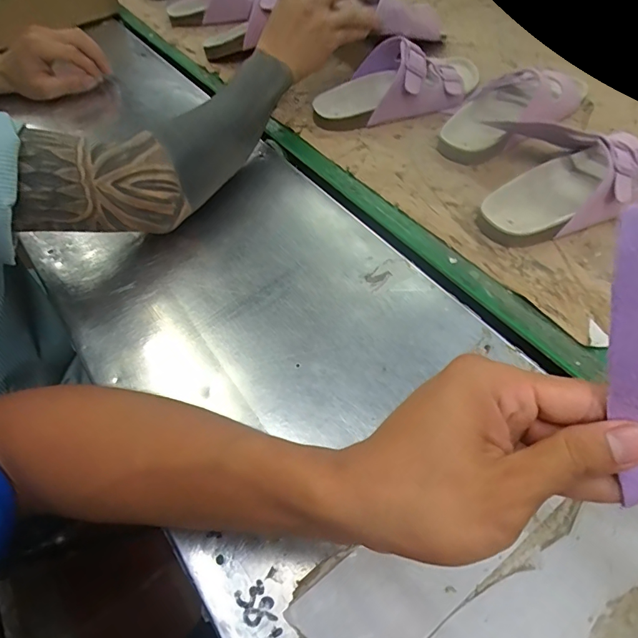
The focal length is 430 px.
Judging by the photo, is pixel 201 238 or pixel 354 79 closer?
pixel 201 238

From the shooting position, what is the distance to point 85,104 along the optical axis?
0.60 m

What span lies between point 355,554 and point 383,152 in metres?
0.43

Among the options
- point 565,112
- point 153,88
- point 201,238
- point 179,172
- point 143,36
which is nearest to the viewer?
point 179,172

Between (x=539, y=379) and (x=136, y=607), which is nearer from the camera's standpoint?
(x=539, y=379)

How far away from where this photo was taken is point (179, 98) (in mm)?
625

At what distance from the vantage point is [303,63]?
20.91 inches

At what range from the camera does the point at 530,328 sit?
1.229 feet

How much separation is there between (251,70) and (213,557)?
482mm

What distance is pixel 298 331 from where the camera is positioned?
0.37 metres

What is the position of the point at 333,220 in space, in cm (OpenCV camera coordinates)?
(1.5, -10.3, 45.0)

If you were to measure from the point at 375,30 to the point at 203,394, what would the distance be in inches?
20.60

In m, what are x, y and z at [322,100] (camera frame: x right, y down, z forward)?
(0.004, -0.286, 0.561)

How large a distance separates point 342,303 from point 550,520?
0.22 meters

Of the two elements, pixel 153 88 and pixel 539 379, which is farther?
pixel 153 88

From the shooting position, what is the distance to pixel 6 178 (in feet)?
1.07

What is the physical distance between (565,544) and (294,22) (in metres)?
0.57

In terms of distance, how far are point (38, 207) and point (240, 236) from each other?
0.17 metres

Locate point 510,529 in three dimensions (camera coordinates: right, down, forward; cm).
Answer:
(7.7, 8.4, 17.1)

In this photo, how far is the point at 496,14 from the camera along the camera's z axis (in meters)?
0.74

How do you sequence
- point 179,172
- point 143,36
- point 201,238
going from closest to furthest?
point 179,172 → point 201,238 → point 143,36

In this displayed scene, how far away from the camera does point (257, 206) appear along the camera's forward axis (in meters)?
0.47

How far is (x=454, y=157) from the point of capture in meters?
0.52
